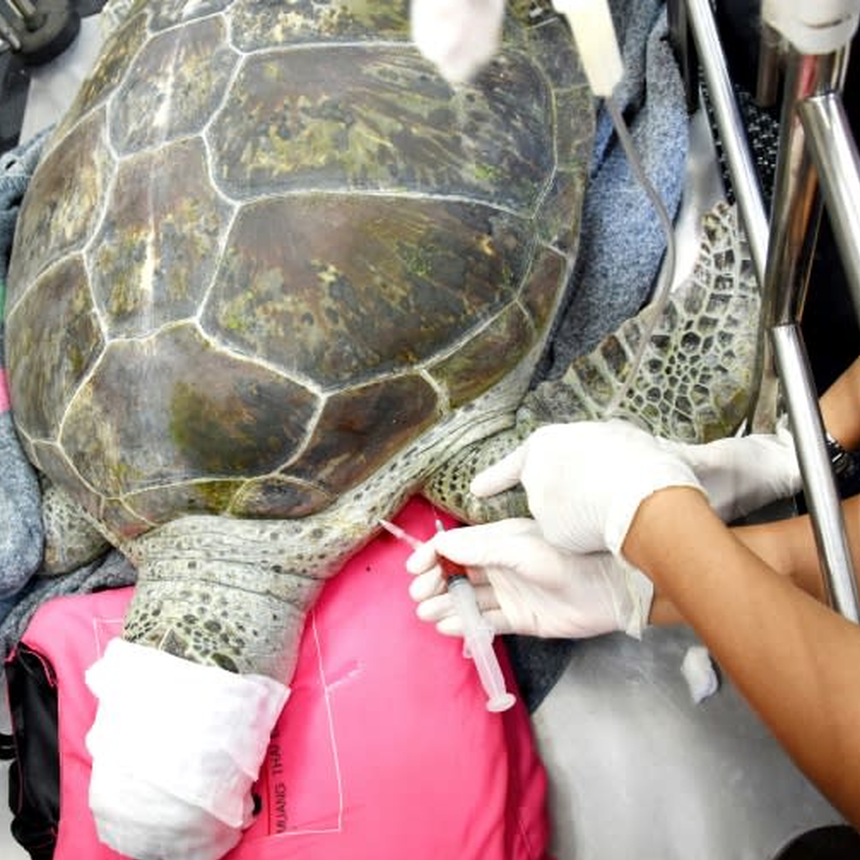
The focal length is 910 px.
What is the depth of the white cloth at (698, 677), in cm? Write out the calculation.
Opposite edges: (689, 646), (709, 697)
Real size ~ 6.1 cm
Size in pixels = sqrt((709 - 689)**2 + (697 - 646)**2) = 55 px
Distance from the camera = focal length * real size / size in pixels = 910 * 6.1 / 55 = 100.9 cm
